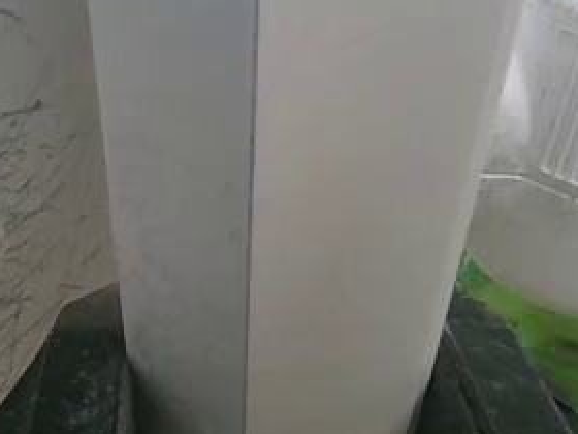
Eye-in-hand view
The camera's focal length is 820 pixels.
Relative to the camera, the point at (269,333) sits at a depth of 0.07 m.
Measured in 3D, the distance from the point at (246,426) to the point at (269,333) is 0.01 m.
The distance from the point at (223,203) to the point at (275,387) is 0.02 m.
